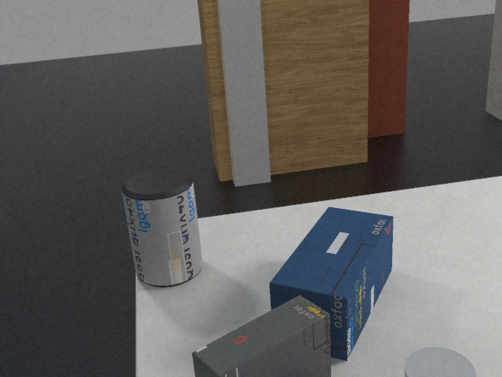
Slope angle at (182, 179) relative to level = 1 degree
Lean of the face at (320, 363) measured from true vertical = 0 degrees
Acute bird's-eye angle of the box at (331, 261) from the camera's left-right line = 64 degrees
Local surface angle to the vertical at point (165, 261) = 0 degrees
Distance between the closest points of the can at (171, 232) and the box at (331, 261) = 12.1cm
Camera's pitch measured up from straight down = 65 degrees
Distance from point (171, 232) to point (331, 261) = 17.0cm
